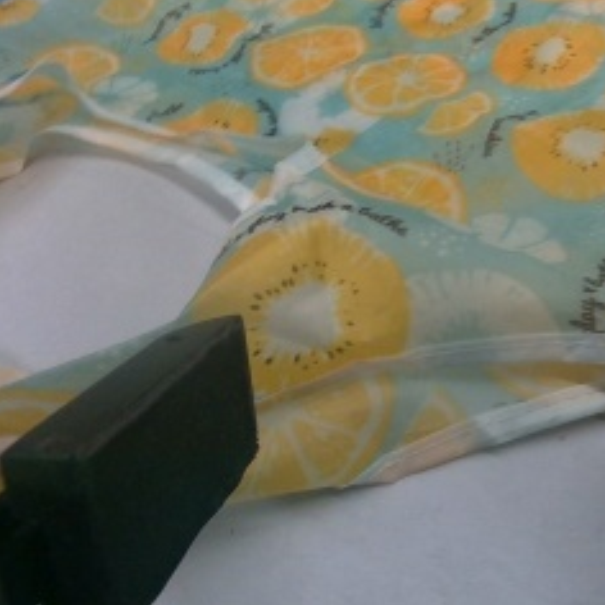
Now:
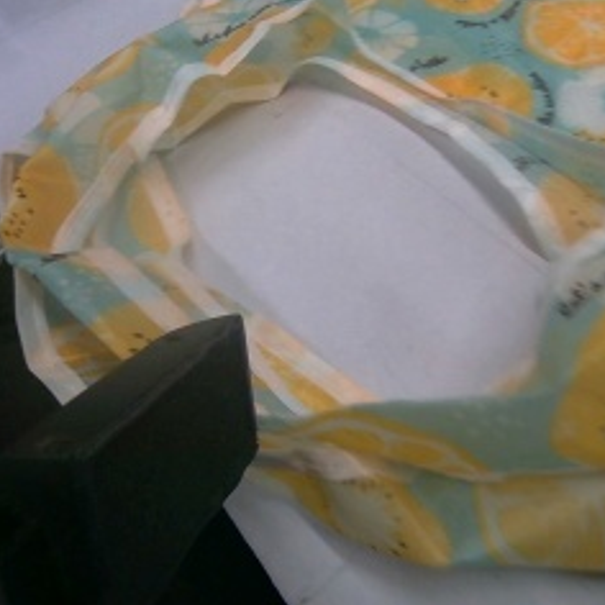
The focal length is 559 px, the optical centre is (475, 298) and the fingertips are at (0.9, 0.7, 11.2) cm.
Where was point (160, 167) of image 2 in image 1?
out of view
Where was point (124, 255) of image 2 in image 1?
out of view
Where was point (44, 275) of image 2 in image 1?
out of view
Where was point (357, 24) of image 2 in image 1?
[97, 92]
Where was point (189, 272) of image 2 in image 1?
out of view
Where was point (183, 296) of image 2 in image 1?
out of view
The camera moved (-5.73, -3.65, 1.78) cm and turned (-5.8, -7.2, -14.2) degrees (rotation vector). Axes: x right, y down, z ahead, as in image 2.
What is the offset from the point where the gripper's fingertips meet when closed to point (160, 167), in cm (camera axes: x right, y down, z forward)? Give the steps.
Same point in image 1: out of view, so can't triangulate
Estimated depth ≈ 20.1 cm
Right of the camera = (x - centre x) * depth / focal length = (160 - 475) * 20.1 / 559 = -11.3 cm
Down from the camera = (y - centre y) * depth / focal length = (167 - 298) * 20.1 / 559 = -4.7 cm
Offset = (right, down, depth) - fingertips = (-11.3, -4.7, 20.1) - (0.9, 0.7, 11.2) = (-12.2, -5.4, 8.9) cm
Is that point where the fingertips would close? no
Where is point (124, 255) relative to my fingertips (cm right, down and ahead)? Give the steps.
Same point in image 1: out of view, so can't triangulate
Estimated depth ≈ 17.7 cm
Right of the camera = (x - centre x) * depth / focal length = (124 - 475) * 17.7 / 559 = -11.1 cm
Down from the camera = (y - centre y) * depth / focal length = (255 - 298) * 17.7 / 559 = -1.4 cm
Offset = (right, down, depth) - fingertips = (-11.1, -1.4, 17.7) - (0.9, 0.7, 11.2) = (-12.0, -2.1, 6.5) cm
Is that point where the fingertips would close? no
